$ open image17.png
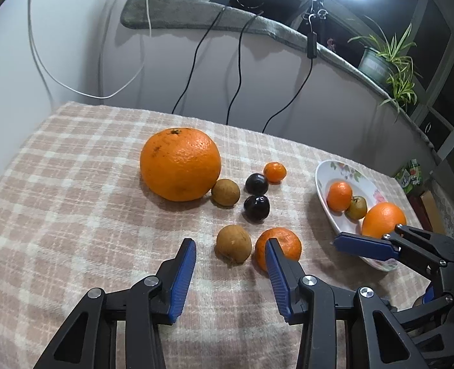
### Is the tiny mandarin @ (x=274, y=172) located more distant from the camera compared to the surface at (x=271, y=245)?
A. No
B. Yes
B

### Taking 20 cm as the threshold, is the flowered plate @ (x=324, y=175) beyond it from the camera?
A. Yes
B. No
A

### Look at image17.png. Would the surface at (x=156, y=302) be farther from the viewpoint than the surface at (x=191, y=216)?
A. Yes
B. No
B

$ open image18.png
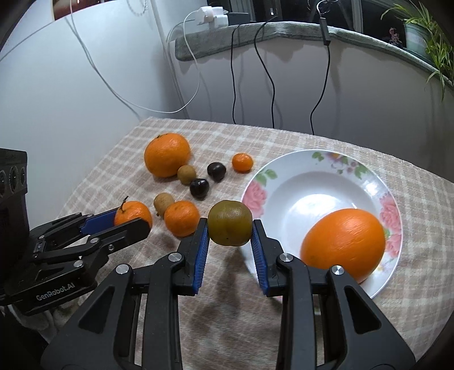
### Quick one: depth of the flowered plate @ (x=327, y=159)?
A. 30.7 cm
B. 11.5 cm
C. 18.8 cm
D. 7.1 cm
C

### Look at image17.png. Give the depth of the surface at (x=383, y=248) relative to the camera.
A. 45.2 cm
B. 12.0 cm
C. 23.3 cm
B

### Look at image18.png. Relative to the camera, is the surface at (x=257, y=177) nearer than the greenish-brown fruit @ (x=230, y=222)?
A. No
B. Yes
A

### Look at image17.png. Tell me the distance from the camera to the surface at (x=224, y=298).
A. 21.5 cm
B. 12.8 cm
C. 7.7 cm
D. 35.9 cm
B

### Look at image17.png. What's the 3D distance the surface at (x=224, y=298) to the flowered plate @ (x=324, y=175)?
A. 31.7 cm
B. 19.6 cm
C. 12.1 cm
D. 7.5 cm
B

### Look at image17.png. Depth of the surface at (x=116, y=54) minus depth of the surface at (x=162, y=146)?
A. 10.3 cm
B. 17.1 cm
B

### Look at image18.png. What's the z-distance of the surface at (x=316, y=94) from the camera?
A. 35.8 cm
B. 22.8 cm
A

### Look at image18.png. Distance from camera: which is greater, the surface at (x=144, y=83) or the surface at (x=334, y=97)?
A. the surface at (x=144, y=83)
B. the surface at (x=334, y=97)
A

